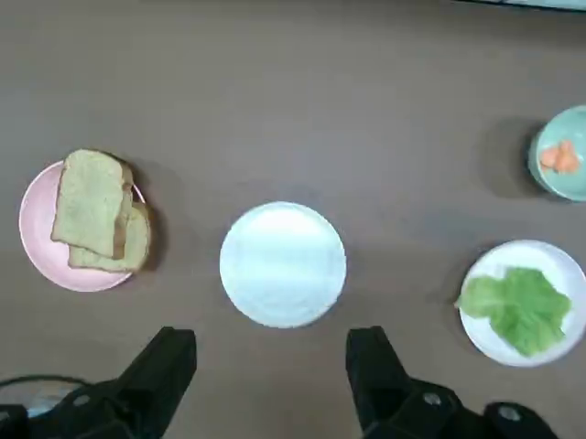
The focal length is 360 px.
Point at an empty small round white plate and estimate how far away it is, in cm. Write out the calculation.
Pixel: (282, 263)
Endpoints: (219, 264), (346, 264)
Size in the image = 346 - 219 = 127 px
Real size ≈ 18.8 cm
Distance = focal length × real size / size in the image = 360 × 18.8 / 127 = 53.3 cm
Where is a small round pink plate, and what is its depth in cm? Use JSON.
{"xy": [41, 261], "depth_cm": 52.8}
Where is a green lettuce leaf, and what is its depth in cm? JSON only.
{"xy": [519, 306], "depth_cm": 51.5}
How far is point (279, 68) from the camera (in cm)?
51.8
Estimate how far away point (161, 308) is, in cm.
55.0
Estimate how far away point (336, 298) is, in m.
0.534
